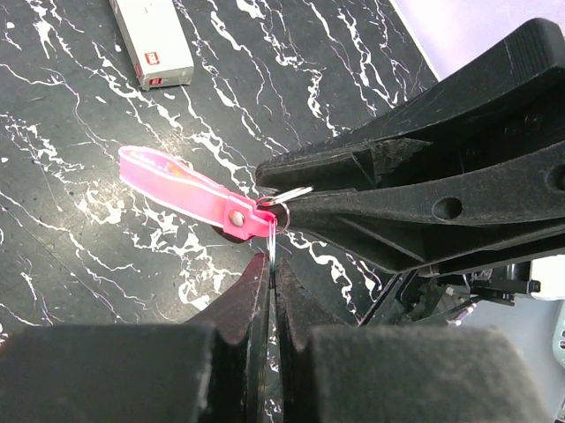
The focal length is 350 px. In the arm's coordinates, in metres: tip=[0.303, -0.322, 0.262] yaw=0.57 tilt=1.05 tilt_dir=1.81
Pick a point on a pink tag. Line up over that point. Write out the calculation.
Pink tag: at (191, 184)
Going straight down, the gripper lands at: (162, 249)
Offset right in the image ≈ -0.035 m, after correcting for the viewing angle (in raw pixels, the point is right of the landing spot)
Offset up in the image ≈ 0.029 m
Image right, in the arm's axes = (cos(yaw), sin(yaw)) = (cos(0.57), sin(0.57)) = (0.842, 0.540)
Image up, in the arm's axes = (-sin(yaw), cos(yaw)) = (-0.540, 0.842)
Move = offset right * image right + offset up * image up = -0.035 * (0.842, 0.540) + 0.029 * (-0.540, 0.842) = (-0.045, 0.006) m
Goal = tip + move = (0.303, -0.322) + (-0.045, 0.006) = (0.258, -0.316) m
Length of the move = sqrt((-0.045)^2 + 0.006^2) = 0.045 m
Lined up already (within 0.02 m)? 0.045 >= 0.02, so no
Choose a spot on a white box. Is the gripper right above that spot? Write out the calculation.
White box: at (147, 22)
Going straight down, the gripper lands at: (162, 249)
Offset right in the image ≈ -0.029 m
Offset up in the image ≈ 0.223 m
Image right, in the arm's axes = (cos(yaw), sin(yaw)) = (cos(0.57), sin(0.57)) = (0.842, 0.540)
Image up, in the arm's axes = (-sin(yaw), cos(yaw)) = (-0.540, 0.842)
Move = offset right * image right + offset up * image up = -0.029 * (0.842, 0.540) + 0.223 * (-0.540, 0.842) = (-0.145, 0.172) m
Goal = tip + move = (0.303, -0.322) + (-0.145, 0.172) = (0.158, -0.150) m
Length of the move = sqrt((-0.145)^2 + 0.172^2) = 0.225 m
Lined up (within 0.02 m)? 0.225 >= 0.02, so no
